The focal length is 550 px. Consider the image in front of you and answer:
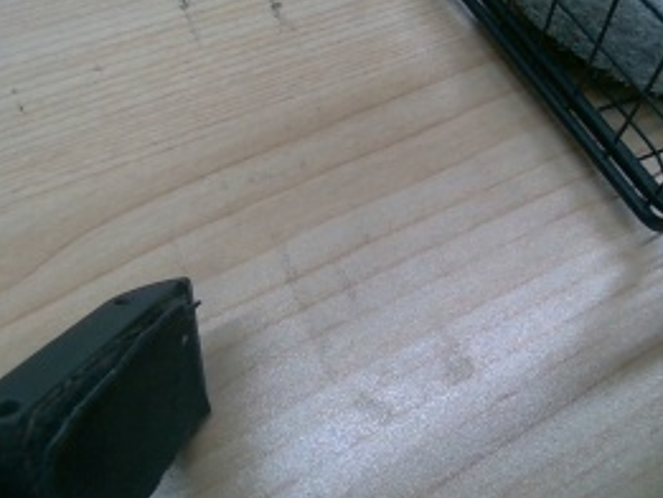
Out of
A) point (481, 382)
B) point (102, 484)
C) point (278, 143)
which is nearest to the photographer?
point (102, 484)

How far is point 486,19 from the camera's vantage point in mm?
129

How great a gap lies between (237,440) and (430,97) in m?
0.09

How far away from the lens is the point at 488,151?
0.391 ft

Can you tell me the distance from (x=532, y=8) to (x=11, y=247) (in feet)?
0.40

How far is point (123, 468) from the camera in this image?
0.07 meters

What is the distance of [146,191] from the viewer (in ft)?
0.41

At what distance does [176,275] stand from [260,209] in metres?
0.02

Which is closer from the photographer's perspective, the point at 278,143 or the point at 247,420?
the point at 247,420

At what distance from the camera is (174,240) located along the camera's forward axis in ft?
0.39

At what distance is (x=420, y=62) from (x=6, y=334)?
0.345 feet

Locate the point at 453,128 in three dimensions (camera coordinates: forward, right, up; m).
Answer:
(0.123, 0.028, 0.027)

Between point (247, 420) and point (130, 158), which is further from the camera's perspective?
point (130, 158)

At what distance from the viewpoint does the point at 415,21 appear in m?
0.14

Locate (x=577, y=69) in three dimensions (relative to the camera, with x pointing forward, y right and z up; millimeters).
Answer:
(123, 57, 42)

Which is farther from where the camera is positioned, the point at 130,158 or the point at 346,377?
the point at 130,158

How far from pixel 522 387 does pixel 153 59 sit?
11.5 cm

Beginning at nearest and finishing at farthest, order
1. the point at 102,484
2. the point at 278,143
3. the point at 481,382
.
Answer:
the point at 102,484 < the point at 481,382 < the point at 278,143

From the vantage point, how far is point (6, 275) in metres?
0.12

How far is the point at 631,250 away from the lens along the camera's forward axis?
0.341 ft

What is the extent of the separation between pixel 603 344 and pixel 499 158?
4.6cm

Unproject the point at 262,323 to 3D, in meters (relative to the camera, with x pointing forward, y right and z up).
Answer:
(0.108, -0.013, -0.014)

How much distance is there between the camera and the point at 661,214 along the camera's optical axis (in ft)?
0.33
